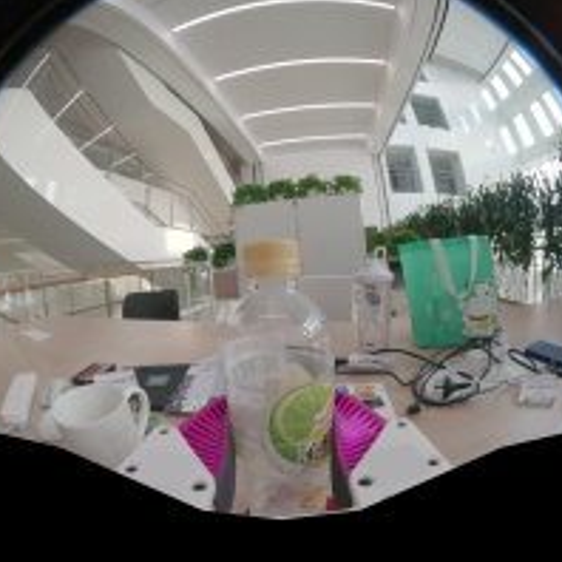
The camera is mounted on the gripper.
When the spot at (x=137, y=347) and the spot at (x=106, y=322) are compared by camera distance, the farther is the spot at (x=106, y=322).
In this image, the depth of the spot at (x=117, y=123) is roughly 383.5 centimetres.
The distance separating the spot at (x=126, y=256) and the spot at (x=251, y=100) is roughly 542.0 centimetres.
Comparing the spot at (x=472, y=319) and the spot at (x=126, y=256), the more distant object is the spot at (x=126, y=256).
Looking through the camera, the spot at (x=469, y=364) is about 33.8 centimetres away.
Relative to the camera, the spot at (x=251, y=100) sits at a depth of 562.5 centimetres.
